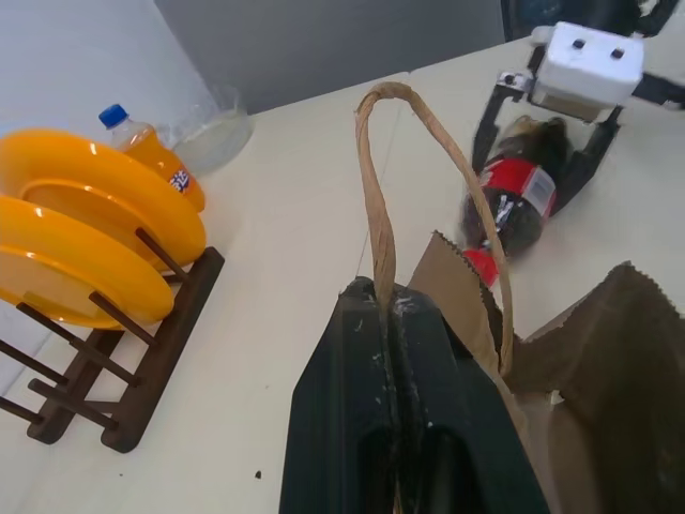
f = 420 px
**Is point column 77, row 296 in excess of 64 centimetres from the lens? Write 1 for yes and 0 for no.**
0

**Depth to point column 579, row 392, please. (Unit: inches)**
The depth is 9.1 inches.

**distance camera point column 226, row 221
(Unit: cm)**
Looks like 50.5 centimetres.

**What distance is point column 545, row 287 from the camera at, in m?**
It's roughly 0.287 metres from the lens.

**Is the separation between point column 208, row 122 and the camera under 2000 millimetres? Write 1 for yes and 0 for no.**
1

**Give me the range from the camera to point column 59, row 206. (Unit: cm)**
Close to 33.4 centimetres.

